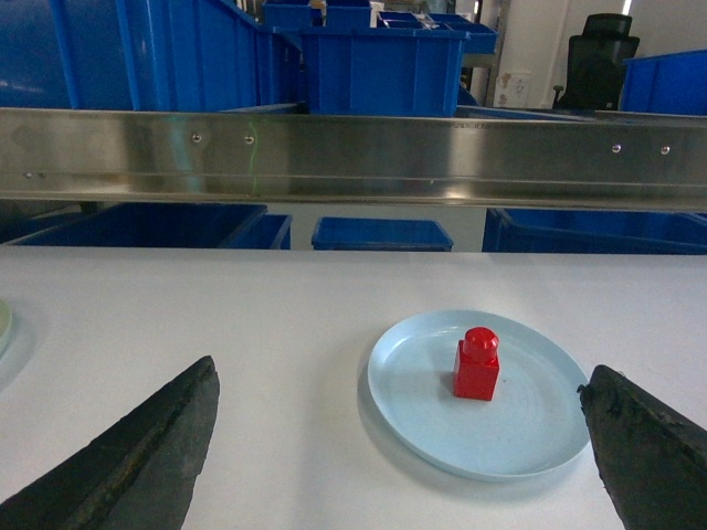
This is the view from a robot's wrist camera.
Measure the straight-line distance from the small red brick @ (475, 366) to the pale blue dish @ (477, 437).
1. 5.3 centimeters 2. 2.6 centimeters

1. 5.3 centimeters

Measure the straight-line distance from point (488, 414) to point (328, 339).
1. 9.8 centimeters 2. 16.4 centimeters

2. 16.4 centimeters

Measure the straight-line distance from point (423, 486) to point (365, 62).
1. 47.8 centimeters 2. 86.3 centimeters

2. 86.3 centimeters

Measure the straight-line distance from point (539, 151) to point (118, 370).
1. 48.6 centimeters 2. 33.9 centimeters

1. 48.6 centimeters

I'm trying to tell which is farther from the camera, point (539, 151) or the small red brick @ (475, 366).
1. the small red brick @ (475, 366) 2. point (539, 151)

2. point (539, 151)

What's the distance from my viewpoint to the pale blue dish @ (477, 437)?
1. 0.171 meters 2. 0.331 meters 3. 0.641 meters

2. 0.331 meters

